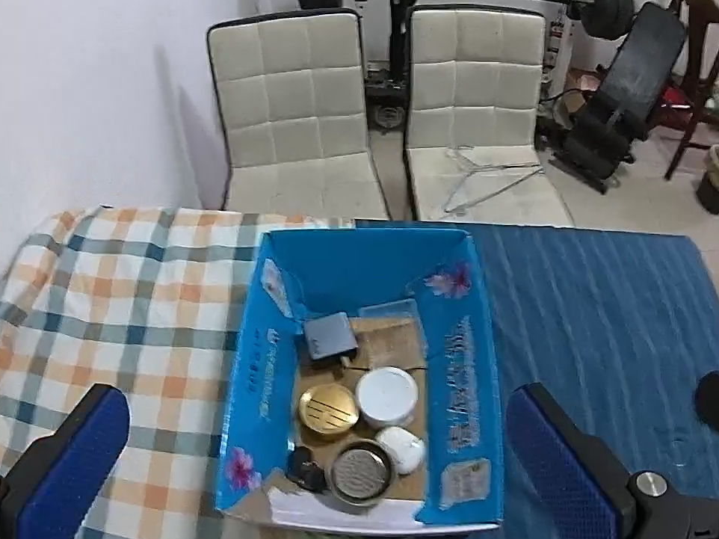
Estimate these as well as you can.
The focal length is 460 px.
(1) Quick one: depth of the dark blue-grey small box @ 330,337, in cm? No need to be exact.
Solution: 54 centimeters
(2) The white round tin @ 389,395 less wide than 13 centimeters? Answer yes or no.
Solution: yes
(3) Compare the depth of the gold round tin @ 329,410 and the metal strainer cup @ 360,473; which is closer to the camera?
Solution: the metal strainer cup
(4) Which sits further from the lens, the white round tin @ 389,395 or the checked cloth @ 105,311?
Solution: the checked cloth
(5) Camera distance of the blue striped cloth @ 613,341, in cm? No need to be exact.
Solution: 53 centimeters
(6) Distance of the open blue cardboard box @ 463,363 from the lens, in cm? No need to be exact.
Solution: 46 centimeters
